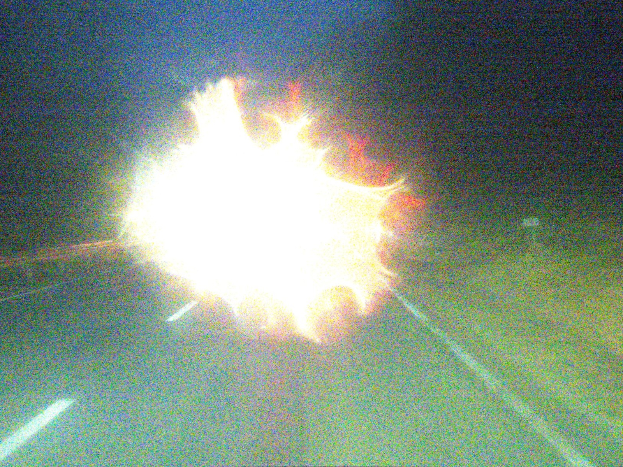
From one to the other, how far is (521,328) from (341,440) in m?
7.86

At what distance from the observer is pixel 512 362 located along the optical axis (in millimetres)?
13168

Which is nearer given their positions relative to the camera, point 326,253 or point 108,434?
point 108,434

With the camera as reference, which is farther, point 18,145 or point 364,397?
point 18,145

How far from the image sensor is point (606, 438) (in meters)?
8.73

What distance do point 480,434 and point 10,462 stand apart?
3.22m

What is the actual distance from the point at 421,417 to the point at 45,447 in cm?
286

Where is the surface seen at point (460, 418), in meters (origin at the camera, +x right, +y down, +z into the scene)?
(1.13, 1.39, 10.07)

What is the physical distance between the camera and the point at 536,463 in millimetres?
8537

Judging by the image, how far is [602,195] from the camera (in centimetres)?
2995

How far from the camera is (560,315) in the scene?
55.7 feet

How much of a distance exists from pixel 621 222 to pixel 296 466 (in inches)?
873

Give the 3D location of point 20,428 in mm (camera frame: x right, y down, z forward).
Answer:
(-1976, 1315, 9067)

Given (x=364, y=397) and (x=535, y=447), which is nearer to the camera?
(x=535, y=447)

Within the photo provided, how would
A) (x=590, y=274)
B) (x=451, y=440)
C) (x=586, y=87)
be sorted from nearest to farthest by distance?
(x=451, y=440) → (x=590, y=274) → (x=586, y=87)

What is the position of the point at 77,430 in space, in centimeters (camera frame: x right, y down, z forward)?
(-161, 134, 917)

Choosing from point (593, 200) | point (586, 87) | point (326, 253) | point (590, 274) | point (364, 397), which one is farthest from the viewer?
point (586, 87)

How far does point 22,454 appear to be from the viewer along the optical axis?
28.4 ft

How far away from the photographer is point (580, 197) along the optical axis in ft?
117

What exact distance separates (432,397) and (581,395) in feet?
4.63

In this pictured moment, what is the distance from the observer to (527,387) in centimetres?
1165

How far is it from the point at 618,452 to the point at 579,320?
25.4 feet

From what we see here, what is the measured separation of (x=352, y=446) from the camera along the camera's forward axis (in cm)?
895
